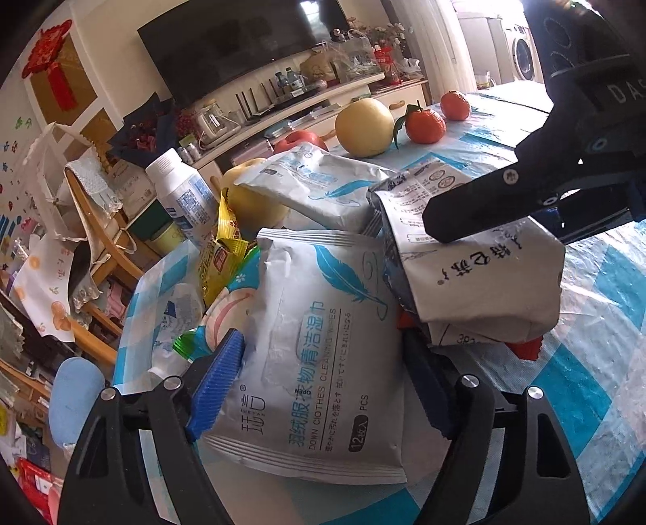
depth to the white wipes pouch near (319, 343) (cm): 10.4
the spot at (317, 195) or the spot at (171, 281) farther away: spot at (171, 281)
sensor-to-spot at (451, 78) distance (cm): 114.7
the spot at (400, 349) vs the spot at (472, 185) nearer camera: spot at (472, 185)
camera depth of the spot at (493, 280) (cm): 6.9
the spot at (449, 280) z distance from camera (cm): 7.6
line length the white wipes pouch near (319, 343) to the spot at (400, 349) (cm): 3.6
